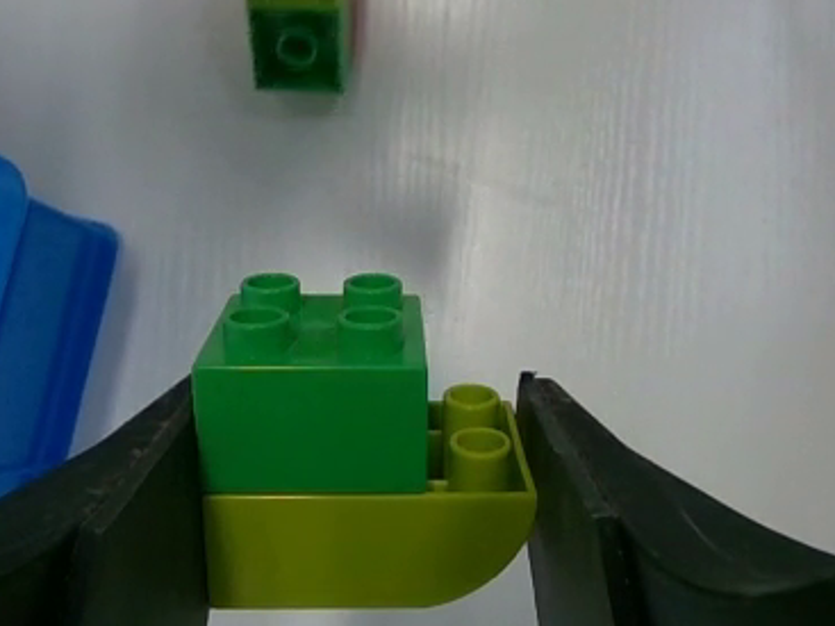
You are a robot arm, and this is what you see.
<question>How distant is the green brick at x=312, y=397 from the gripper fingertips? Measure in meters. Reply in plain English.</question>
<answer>The gap between the jaw tips and the green brick at x=312, y=397 is about 0.032 meters.</answer>
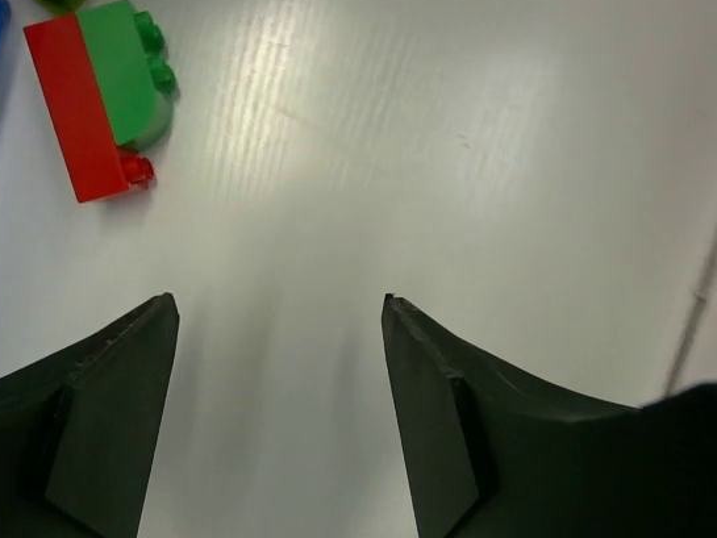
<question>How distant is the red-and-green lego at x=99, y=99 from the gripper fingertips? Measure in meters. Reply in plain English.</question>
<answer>The gap between the jaw tips and the red-and-green lego at x=99, y=99 is about 0.097 meters.</answer>
